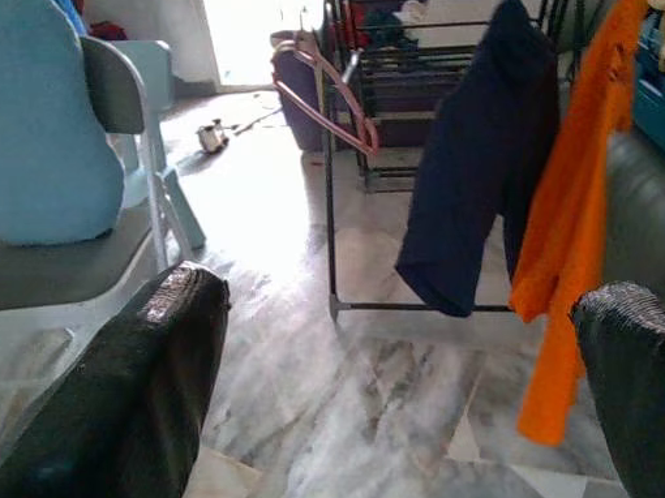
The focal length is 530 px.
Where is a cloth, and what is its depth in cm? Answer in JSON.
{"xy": [560, 263], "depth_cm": 71.6}
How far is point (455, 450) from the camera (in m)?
1.025
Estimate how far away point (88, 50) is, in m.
0.959
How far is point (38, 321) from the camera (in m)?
0.827
